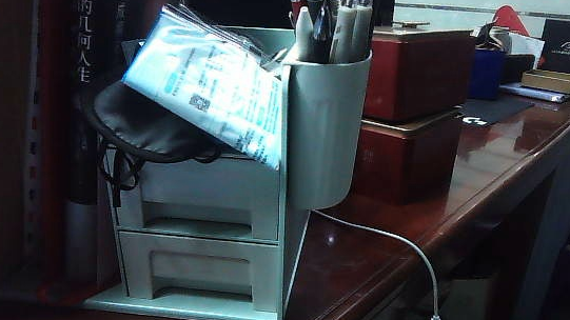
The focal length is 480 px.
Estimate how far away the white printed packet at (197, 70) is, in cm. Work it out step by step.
True size ≈ 9.1 cm
Edges: (146, 41), (282, 120)
Apparent size = √((282 − 146)² + (120 − 41)²) = 157 px
Depth = focal length × true size ÷ apparent size = 480 × 9.1 ÷ 157 = 27.8 cm
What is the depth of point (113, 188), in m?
0.33
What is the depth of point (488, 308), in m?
1.35
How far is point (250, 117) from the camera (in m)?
0.29
